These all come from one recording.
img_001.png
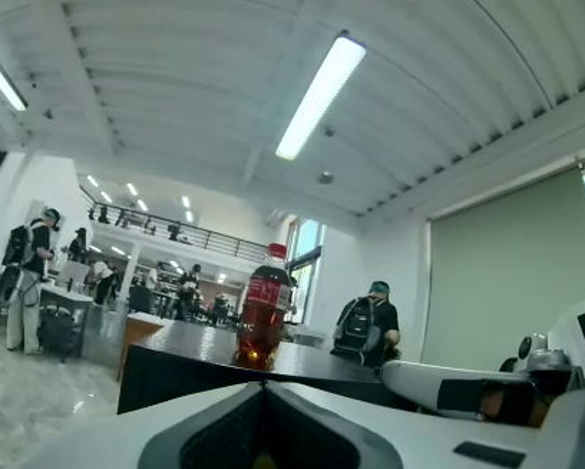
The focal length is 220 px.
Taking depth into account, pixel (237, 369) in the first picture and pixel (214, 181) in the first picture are 2.9 m apart.
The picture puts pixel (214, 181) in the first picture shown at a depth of 2.8 m.
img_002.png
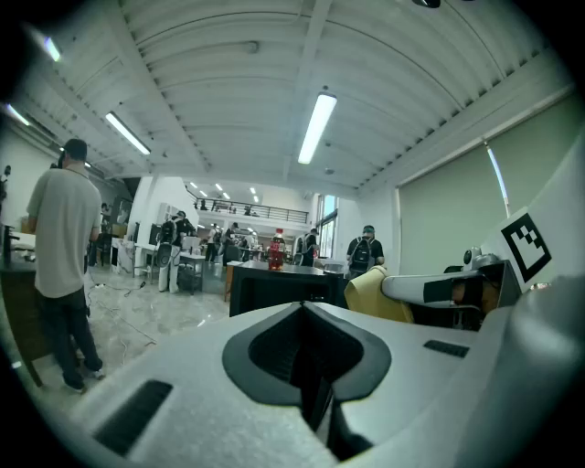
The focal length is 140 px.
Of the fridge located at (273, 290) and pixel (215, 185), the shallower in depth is the fridge located at (273, 290).
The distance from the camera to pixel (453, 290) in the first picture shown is 2.1 m.
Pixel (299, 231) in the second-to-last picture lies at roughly 4.7 m from the camera.
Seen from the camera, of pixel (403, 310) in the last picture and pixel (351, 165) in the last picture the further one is pixel (351, 165) in the last picture.
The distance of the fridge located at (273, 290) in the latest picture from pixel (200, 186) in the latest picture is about 4.8 m.
